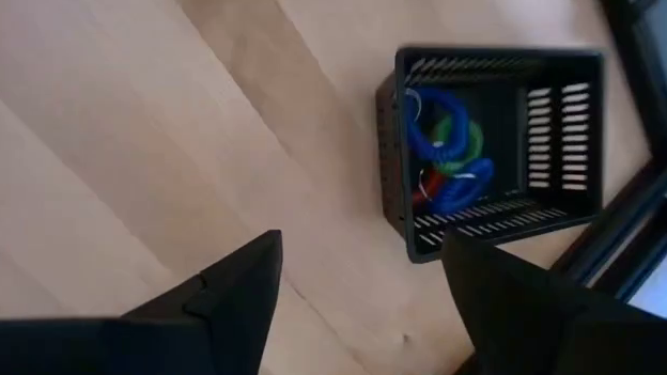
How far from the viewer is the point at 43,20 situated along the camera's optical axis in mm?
162

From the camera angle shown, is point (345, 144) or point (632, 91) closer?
point (345, 144)

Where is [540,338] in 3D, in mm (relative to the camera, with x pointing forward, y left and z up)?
(65, -39, -28)

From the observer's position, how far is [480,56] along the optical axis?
0.191 meters

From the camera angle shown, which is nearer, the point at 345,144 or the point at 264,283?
the point at 264,283

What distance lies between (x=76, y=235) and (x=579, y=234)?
0.378 meters

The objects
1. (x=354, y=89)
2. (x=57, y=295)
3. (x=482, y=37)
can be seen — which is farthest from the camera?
(x=482, y=37)

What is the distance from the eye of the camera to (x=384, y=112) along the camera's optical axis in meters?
0.210

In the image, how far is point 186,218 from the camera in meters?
0.193

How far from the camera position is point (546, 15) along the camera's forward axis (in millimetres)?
272

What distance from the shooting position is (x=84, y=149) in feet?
0.567

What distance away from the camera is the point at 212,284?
6.9cm

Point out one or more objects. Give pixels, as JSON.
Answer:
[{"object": "black mesh basket", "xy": [491, 146]}]

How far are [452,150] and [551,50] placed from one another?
0.082 meters

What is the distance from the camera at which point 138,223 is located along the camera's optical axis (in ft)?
0.605

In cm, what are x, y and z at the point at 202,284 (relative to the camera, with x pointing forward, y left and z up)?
(6.9, 2.6, -1.9)

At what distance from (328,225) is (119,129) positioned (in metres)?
0.128
